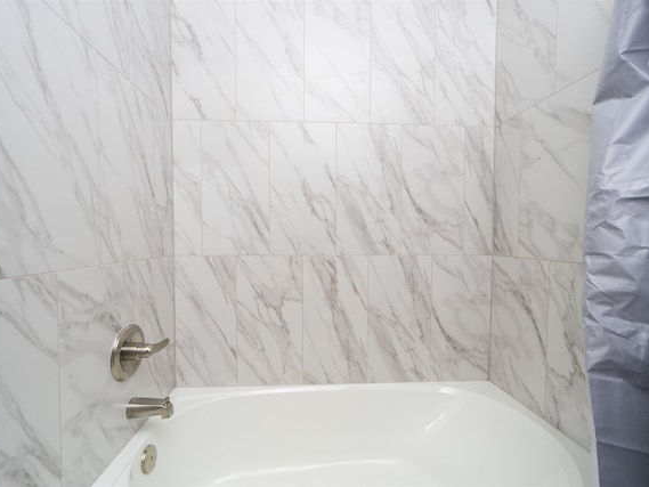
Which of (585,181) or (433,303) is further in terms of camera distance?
(433,303)

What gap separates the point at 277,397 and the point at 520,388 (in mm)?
899

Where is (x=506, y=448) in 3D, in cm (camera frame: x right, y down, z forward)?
(59, 67, 103)

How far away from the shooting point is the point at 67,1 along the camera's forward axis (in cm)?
65

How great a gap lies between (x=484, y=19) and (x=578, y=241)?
3.22ft

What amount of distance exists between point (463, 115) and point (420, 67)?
0.26 meters

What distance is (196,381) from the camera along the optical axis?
4.02 ft

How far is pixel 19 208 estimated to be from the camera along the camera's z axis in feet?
1.74

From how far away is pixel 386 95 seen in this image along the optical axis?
49.5 inches

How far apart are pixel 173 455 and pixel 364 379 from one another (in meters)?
0.74

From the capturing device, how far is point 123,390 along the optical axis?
2.82 feet

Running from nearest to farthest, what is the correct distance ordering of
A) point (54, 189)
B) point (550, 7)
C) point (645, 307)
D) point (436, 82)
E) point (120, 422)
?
point (645, 307) → point (54, 189) → point (120, 422) → point (550, 7) → point (436, 82)

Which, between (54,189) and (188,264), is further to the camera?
(188,264)

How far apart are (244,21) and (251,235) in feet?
2.75

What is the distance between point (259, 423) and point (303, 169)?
1007 millimetres

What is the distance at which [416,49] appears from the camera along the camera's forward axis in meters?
1.26

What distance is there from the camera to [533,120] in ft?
3.59

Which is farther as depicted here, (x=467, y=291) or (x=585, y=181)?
(x=467, y=291)

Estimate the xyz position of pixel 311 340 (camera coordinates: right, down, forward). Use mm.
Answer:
(-53, 393, 1251)

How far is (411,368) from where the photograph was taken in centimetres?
130

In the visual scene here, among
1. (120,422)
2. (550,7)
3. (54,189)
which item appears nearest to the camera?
(54,189)

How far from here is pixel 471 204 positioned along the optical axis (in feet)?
4.31

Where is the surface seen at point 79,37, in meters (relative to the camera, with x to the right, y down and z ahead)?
(-0.56, -0.47, 0.69)
